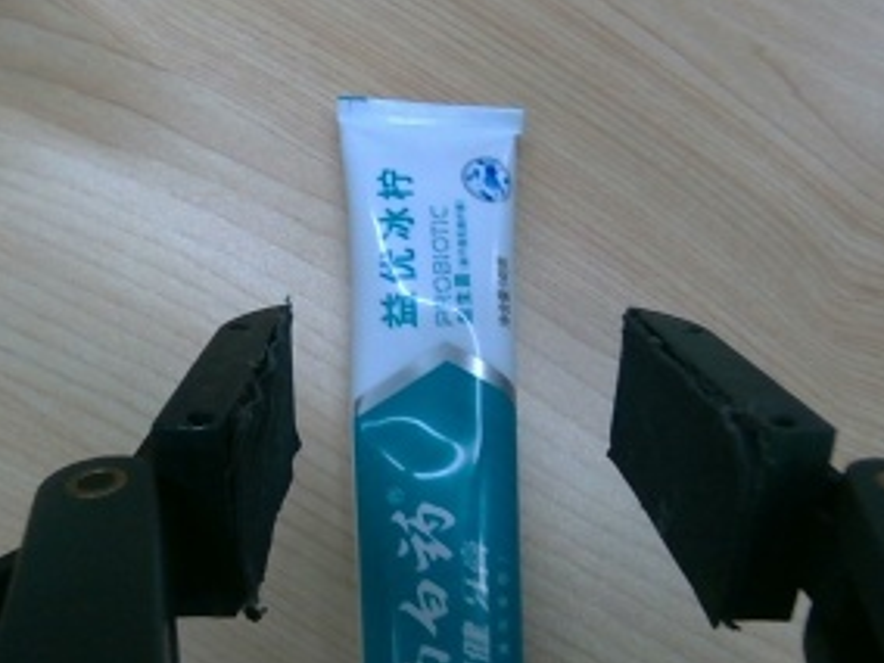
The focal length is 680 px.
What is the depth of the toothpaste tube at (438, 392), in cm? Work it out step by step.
Real span ≈ 3.4 cm
Edge pixels: (356, 392), (512, 392)
Apparent span = 512 - 356 = 156 px
Distance from the camera = focal length × real span / apparent span = 680 × 3.4 / 156 = 14.8 cm
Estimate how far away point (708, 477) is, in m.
0.08
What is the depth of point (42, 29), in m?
0.18
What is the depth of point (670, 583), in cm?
15.8
